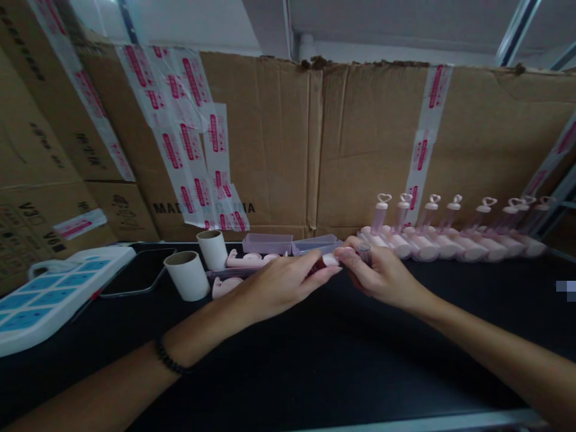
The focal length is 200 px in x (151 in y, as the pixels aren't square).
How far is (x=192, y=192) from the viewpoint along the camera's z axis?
47.8cm

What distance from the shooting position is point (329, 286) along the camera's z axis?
0.356 metres

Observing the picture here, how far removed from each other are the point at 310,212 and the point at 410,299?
339 mm

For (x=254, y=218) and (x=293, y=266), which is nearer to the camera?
(x=293, y=266)

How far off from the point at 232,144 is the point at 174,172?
15.3 cm

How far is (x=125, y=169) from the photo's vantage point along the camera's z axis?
44.7 cm

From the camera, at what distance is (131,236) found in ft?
1.810

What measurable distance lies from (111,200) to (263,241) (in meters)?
0.356

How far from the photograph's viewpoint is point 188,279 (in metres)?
0.317

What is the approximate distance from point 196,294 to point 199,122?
405mm

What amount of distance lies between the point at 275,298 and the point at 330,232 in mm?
352

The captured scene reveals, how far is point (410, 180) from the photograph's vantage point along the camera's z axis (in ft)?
1.474

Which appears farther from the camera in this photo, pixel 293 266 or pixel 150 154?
pixel 150 154

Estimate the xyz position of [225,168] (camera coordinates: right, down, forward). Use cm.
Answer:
(-13.2, -13.4, 44.4)

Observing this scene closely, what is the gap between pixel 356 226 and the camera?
519 millimetres

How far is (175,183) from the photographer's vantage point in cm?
47.0

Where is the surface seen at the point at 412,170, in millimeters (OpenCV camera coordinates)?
(296, -144, 433)

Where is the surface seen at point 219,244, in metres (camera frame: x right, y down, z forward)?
(-0.131, 0.074, 0.405)

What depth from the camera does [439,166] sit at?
427mm

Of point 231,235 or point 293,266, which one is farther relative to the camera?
point 231,235

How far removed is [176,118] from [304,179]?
280 millimetres
